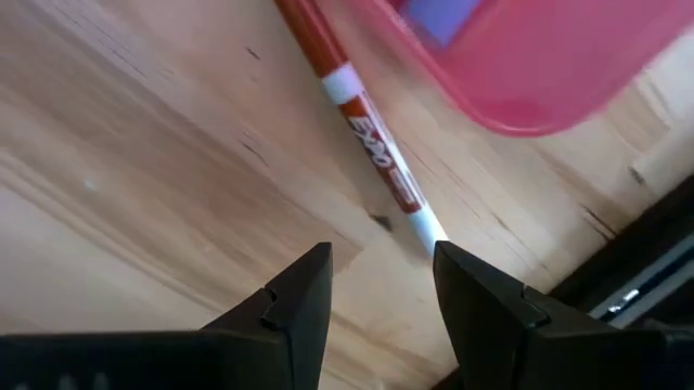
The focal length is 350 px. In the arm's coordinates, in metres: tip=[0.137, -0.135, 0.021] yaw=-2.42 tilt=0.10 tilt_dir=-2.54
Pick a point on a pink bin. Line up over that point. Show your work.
Pink bin: at (510, 65)
Going straight down, the gripper lands at: (370, 209)
Offset right in the image ≈ 0.050 m
Offset up in the image ≈ 0.055 m
Image right, in the arm's axes = (cos(yaw), sin(yaw)) = (cos(-2.42), sin(-2.42)) = (-0.751, -0.661)
Image up, in the arm's axes = (-sin(yaw), cos(yaw)) = (0.661, -0.751)
Move = offset right · image right + offset up · image up = 0.050 · (-0.751, -0.661) + 0.055 · (0.661, -0.751) = (-0.001, -0.074) m
Target = tip + move = (0.137, -0.135) + (-0.001, -0.074) = (0.136, -0.209) m
Length of the move = √((-0.001)² + (-0.074)²) = 0.074 m
Lined up already (within 0.02 m)? 0.074 ≥ 0.02, so no
